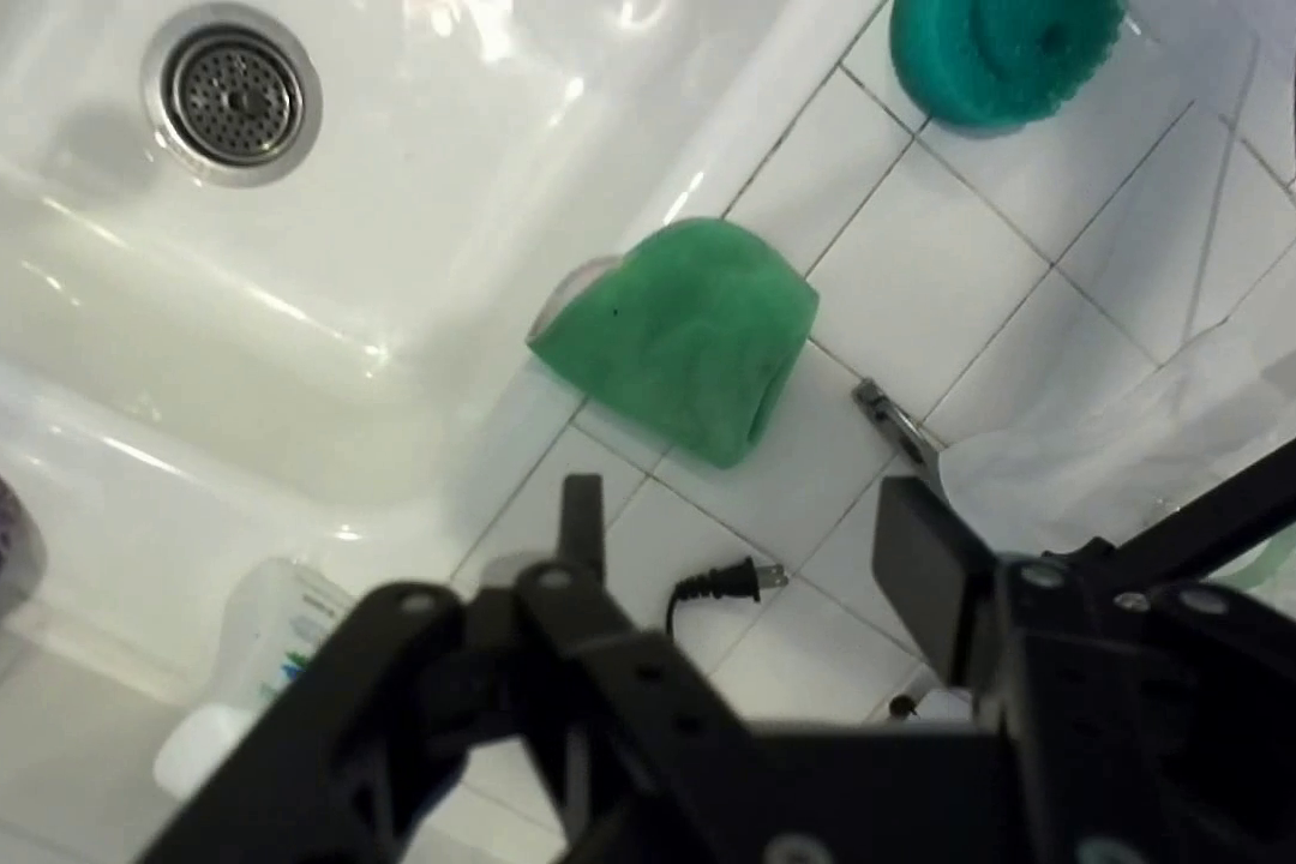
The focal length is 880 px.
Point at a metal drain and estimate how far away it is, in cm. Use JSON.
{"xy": [234, 94], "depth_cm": 58.7}
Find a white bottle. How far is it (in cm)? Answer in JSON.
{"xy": [288, 607], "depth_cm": 42.9}
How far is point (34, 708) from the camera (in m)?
0.425
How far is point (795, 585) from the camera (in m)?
0.523
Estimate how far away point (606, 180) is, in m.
0.544
